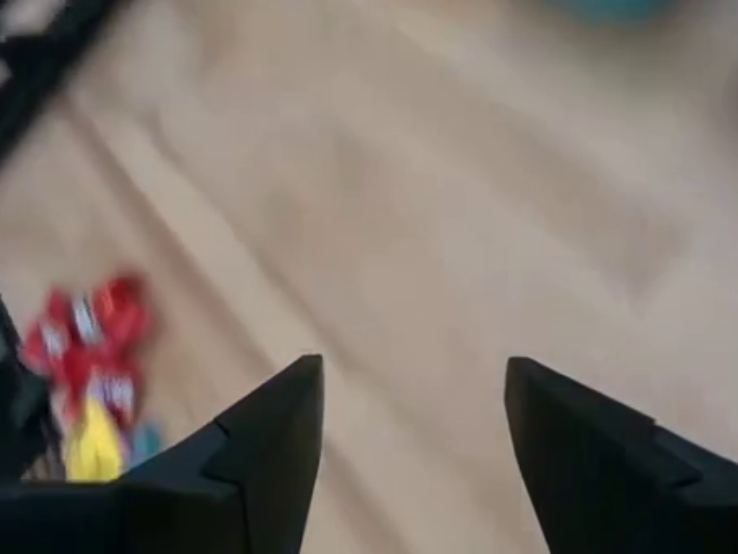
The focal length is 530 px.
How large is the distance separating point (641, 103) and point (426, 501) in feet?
0.865

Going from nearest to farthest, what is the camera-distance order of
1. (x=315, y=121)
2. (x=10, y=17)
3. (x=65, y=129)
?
1. (x=315, y=121)
2. (x=65, y=129)
3. (x=10, y=17)

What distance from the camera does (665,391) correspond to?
0.268 metres

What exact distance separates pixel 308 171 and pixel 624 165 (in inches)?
8.44

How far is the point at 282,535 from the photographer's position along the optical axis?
7.4 centimetres

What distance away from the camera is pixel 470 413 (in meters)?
0.305

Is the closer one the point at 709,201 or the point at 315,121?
the point at 709,201

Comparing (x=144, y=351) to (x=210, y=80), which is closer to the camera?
(x=144, y=351)

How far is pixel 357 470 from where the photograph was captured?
32.3 centimetres

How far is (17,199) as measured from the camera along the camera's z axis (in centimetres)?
54.3

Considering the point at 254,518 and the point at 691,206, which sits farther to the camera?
the point at 691,206

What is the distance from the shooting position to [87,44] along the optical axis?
550mm

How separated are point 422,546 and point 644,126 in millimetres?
273

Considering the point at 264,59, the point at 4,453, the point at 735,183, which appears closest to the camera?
the point at 735,183

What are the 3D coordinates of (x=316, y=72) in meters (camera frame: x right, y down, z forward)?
(-0.042, -0.162, 0.418)

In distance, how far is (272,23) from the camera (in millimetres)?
452

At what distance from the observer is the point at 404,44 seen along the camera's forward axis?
390 millimetres

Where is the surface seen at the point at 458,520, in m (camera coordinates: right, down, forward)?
(0.050, 0.136, 0.293)

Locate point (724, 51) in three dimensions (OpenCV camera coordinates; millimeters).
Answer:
(201, -128, 298)

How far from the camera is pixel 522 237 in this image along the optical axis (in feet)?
1.045

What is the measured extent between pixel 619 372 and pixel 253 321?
0.792 ft

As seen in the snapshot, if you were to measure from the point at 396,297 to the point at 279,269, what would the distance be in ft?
0.313

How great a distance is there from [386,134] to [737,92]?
209mm
